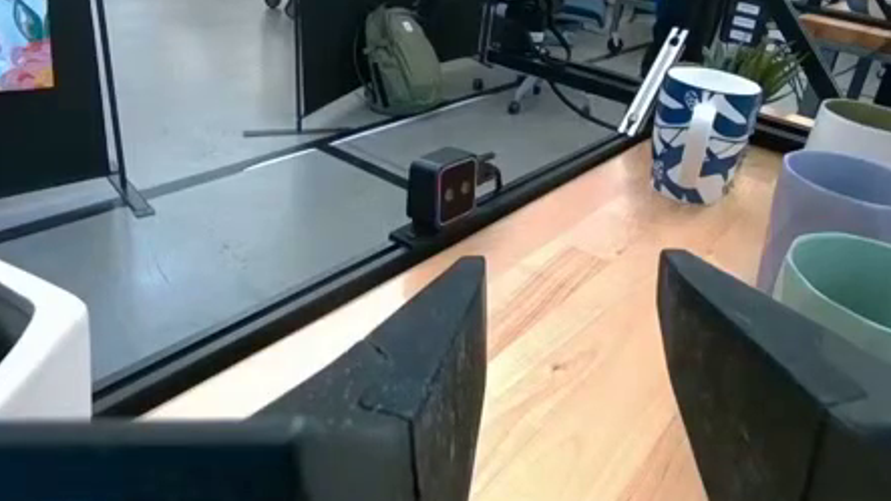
Suppose another picture is butted against this photo's left edge. Is the sage green mug at 859,284 nearer that shared border than the opposite edge?
A) no
B) yes
A) no
Would `dist(the blue-patterned mug at 706,101) > dist(the sage green mug at 859,284)` evaluate to true, with dist measured from the camera?
A) yes
B) no
A) yes
